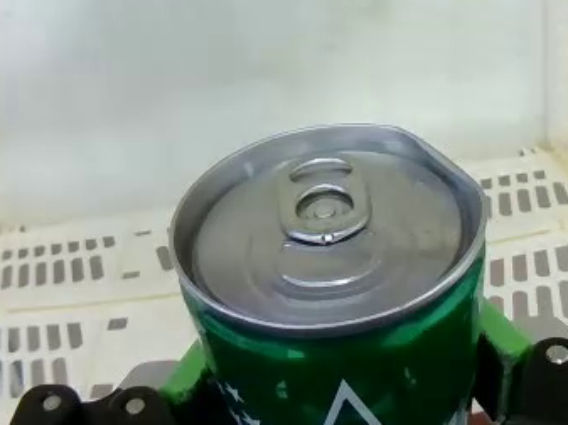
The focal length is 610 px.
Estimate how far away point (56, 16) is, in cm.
31.6
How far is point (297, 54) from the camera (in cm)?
33.7
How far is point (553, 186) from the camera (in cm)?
32.8
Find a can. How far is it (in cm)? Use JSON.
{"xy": [327, 248], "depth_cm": 10.4}
